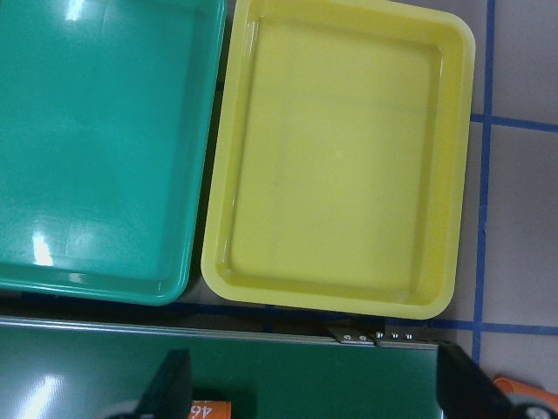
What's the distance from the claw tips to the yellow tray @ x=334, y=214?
29.1 centimeters
